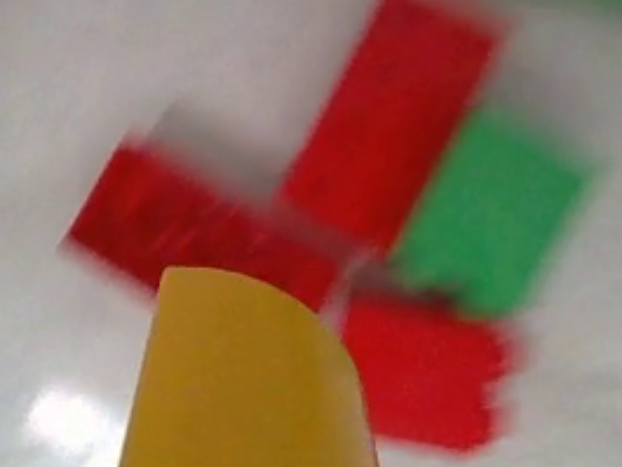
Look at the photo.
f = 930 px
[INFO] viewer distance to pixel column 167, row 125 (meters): 0.246
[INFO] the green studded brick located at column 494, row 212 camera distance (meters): 0.211
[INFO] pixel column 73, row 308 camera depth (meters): 0.253
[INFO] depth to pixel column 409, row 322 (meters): 0.218
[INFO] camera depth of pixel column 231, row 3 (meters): 0.241
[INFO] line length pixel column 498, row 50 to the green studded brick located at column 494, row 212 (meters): 0.041
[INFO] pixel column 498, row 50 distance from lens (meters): 0.222
